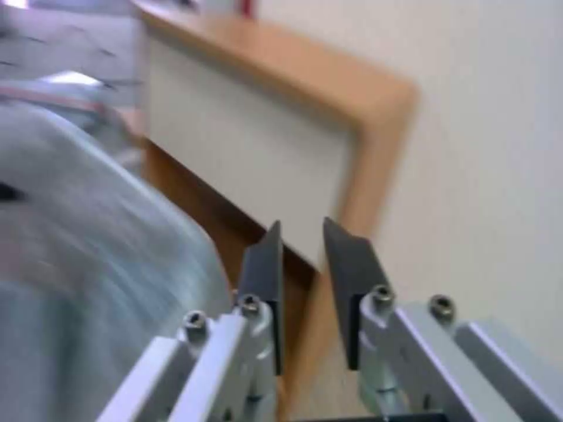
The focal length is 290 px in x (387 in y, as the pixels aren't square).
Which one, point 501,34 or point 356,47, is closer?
point 501,34

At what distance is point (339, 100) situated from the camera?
1.016ft

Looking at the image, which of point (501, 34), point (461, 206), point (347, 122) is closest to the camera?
point (347, 122)

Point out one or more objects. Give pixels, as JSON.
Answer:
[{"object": "bag", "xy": [88, 247]}]

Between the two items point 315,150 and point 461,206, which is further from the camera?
point 461,206

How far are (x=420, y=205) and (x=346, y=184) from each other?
35.1 cm

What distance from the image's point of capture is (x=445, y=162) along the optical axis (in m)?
0.563

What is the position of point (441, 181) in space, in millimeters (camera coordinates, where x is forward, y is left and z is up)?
(577, -323, 46)

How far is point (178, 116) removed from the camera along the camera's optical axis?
459mm

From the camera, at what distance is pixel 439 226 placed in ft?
1.978

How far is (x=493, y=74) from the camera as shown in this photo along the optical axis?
0.485 metres

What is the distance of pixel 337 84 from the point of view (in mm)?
359

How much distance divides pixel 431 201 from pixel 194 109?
0.486m

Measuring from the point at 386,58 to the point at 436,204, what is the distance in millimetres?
247

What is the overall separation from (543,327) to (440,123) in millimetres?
360

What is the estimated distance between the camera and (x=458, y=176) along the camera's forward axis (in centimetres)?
55.8

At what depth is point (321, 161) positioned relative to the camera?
0.347 m

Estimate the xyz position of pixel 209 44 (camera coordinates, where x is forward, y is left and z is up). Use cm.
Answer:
(37.4, 9.6, 16.5)
